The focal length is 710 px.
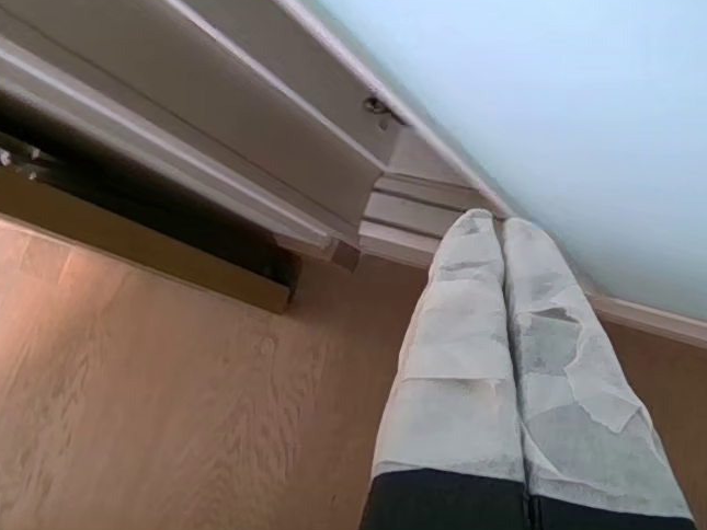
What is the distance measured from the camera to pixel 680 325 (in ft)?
2.387

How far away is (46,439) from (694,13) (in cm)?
130.0

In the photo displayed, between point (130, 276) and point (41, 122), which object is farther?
point (130, 276)

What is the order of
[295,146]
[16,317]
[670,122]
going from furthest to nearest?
[16,317] > [295,146] > [670,122]

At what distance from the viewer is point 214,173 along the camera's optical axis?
821 millimetres

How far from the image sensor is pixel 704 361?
750mm

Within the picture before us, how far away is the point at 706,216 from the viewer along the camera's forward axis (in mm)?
445

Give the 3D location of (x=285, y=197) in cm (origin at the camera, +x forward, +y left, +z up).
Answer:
(86.5, 7.8, 8.1)

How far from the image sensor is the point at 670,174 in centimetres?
41.1

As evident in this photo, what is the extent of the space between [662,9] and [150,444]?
1073 mm

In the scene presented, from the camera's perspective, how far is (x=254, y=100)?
2.602 ft

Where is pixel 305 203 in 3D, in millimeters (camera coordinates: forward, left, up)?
(891, 56, 76)

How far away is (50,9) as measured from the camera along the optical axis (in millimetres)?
610

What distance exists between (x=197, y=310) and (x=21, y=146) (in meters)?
0.458

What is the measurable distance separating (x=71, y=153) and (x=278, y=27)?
292mm

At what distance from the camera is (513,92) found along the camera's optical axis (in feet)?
1.298

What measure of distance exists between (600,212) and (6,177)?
56.9 cm

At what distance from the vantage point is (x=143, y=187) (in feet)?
3.086

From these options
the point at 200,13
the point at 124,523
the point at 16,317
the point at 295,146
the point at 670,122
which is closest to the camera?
the point at 670,122

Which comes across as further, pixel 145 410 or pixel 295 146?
pixel 145 410

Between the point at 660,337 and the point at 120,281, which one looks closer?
the point at 660,337

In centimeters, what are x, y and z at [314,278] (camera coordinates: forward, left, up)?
(108.6, 5.5, -2.2)

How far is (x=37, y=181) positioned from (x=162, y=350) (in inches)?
20.00
